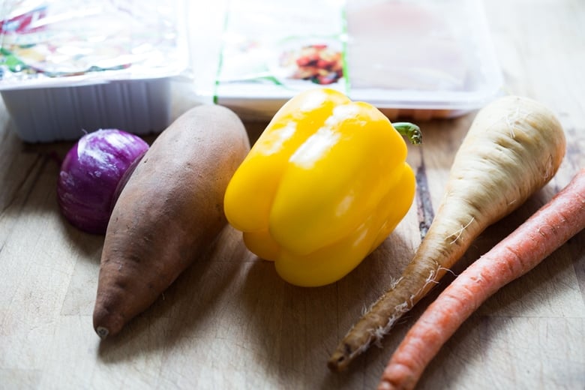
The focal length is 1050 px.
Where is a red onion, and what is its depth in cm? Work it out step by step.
Position in the image: (97, 176)
Edge pixels: (72, 223), (121, 130)
Size in the image = √((121 - 72)² + (223 - 130)²) = 105 px
Physical size ≈ 6.0 cm
Distance from the camera = focal length · physical size / size in the image = 1050 · 6.0 / 105 = 60.0 cm
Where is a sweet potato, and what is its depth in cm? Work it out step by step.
Position in the image: (167, 213)
Edge pixels: (100, 334), (226, 109)
Size in the image = √((226 - 100)² + (334 - 109)²) = 258 px
Physical size ≈ 13.9 cm
Distance from the camera = focal length · physical size / size in the image = 1050 · 13.9 / 258 = 56.6 cm
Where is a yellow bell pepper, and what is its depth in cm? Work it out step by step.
Position in the image: (322, 186)
Edge pixels: (266, 258), (379, 111)
Size in the image = √((379 - 266)² + (258 - 111)²) = 185 px
Physical size ≈ 9.8 cm
Distance from the camera = focal length · physical size / size in the image = 1050 · 9.8 / 185 = 55.6 cm
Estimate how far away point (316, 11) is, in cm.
75.0
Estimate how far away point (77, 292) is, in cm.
57.1
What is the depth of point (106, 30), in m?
0.67
